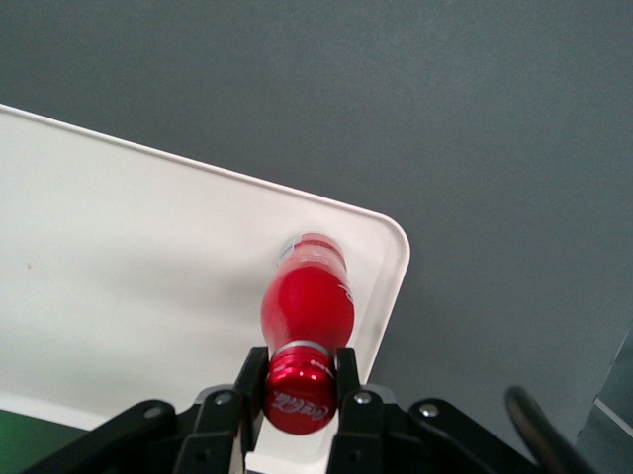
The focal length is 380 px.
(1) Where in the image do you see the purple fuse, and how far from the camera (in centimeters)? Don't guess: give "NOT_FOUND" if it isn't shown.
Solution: NOT_FOUND
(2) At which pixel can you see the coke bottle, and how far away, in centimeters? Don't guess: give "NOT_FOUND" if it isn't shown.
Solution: (307,306), 17.5 cm
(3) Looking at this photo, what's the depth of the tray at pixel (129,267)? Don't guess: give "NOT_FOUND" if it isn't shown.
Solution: around 31.5 cm
